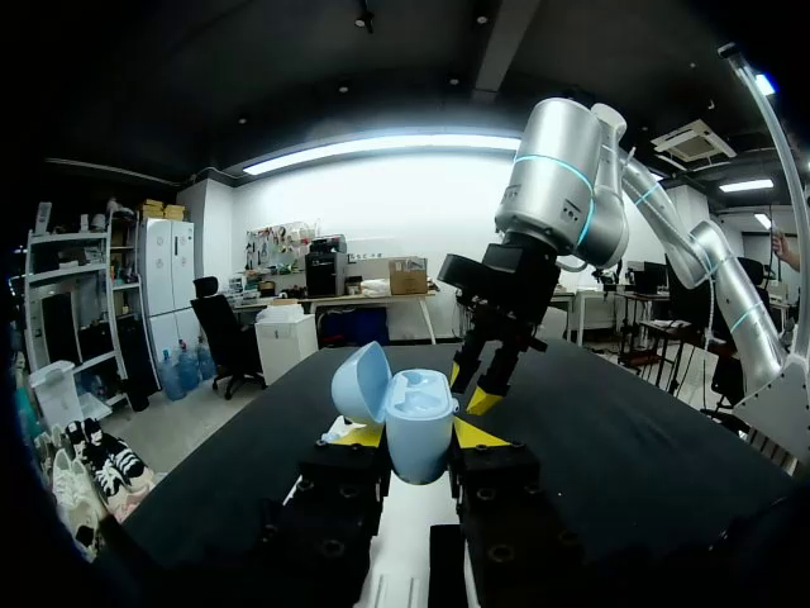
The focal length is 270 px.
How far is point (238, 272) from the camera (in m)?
3.063
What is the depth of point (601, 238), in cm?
24.7
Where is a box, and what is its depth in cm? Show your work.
Pixel: (409, 271)
Endpoints: (390, 277), (426, 275)
Span in the image = √((426 - 390)² + (277 - 275)²) = 36 px
Physical span ≈ 33.2 cm
Distance = focal length × physical span / span in the image = 270 × 33.2 / 36 = 249.0 cm
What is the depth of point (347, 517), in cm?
5.5
